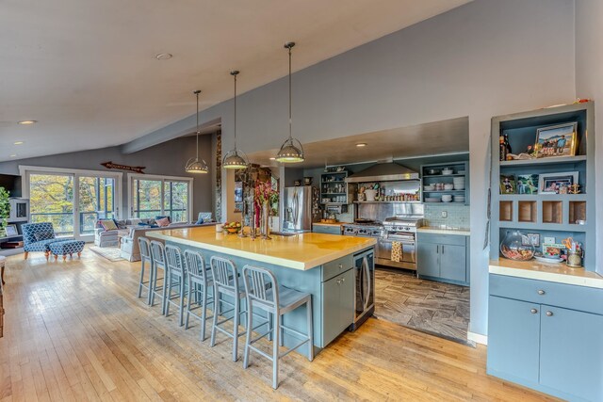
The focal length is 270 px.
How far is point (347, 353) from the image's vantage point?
8.19ft

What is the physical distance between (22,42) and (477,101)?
12.4 ft

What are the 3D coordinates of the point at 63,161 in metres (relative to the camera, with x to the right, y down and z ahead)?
(-7.27, -1.21, 8.31)

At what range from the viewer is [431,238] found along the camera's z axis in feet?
15.1

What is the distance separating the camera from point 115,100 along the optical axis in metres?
3.85

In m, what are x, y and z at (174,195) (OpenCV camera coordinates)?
(-5.14, -0.23, 11.04)

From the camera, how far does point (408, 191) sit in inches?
216

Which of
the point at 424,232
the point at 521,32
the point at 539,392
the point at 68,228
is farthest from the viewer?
the point at 68,228

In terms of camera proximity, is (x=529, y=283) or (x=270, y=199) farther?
(x=270, y=199)

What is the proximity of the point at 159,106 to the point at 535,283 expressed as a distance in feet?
17.9

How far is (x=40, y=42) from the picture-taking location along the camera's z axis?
6.72 ft

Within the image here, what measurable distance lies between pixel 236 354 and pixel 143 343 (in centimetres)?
104

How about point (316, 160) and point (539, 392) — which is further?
point (316, 160)

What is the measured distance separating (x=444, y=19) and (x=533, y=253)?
7.81ft

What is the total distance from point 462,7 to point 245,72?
2.56m

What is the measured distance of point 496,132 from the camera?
7.44 feet

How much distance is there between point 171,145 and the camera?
10805mm

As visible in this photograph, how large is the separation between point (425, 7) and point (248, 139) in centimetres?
307

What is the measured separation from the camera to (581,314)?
1.79 metres

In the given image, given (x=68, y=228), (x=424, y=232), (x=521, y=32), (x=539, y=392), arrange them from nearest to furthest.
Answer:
(x=539, y=392) < (x=521, y=32) < (x=424, y=232) < (x=68, y=228)

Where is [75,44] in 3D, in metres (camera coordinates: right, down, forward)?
(-1.82, -1.26, 2.19)

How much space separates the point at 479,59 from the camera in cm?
257

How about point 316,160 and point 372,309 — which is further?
point 316,160
